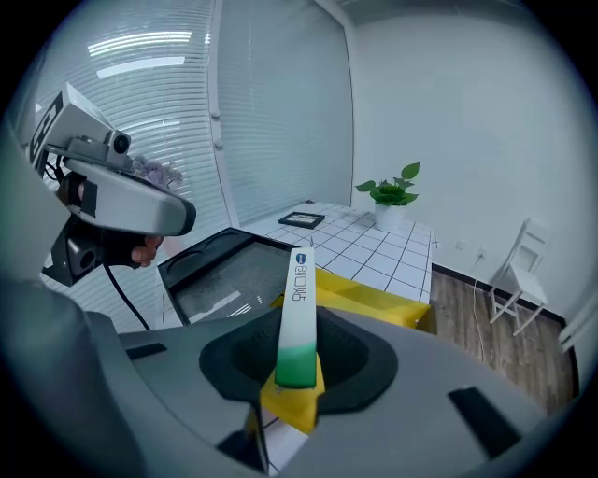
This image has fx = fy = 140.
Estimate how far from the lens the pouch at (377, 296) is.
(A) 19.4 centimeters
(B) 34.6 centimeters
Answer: A
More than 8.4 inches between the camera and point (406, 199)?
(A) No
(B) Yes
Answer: B
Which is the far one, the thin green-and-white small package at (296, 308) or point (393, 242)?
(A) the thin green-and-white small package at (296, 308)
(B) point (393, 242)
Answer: B
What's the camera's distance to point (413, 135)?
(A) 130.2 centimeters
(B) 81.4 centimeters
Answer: B
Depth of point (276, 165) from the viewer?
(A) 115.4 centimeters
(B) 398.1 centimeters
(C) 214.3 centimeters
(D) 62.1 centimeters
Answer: D
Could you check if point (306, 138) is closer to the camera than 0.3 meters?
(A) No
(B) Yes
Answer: A
